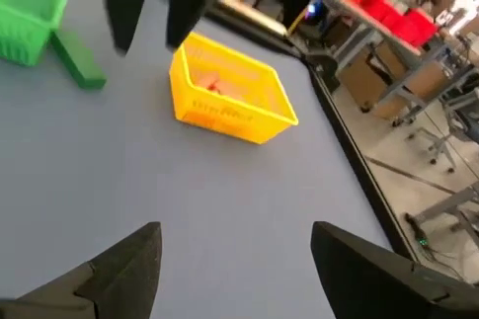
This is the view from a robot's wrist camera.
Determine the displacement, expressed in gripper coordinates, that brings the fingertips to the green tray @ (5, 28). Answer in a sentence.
It's 0.176 m to the left, 0.081 m up and 0.195 m forward.

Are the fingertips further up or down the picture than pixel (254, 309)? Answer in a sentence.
The fingertips are further up in the picture.

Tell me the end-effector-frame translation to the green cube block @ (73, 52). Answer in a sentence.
You'd move 0.143 m to the left, 0.063 m up and 0.248 m forward.

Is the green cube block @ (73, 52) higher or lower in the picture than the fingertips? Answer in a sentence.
The green cube block @ (73, 52) is higher in the picture.

